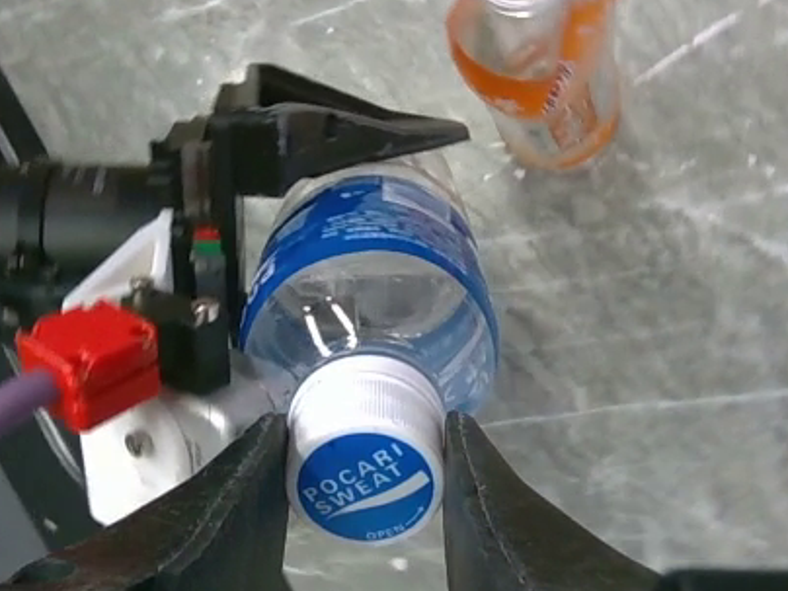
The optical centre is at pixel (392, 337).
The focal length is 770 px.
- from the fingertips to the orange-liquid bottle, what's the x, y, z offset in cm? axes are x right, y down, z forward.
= 4.8, -11.5, 8.6
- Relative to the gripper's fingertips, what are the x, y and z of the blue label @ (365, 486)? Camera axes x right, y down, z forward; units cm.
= 0.1, 0.8, -1.3
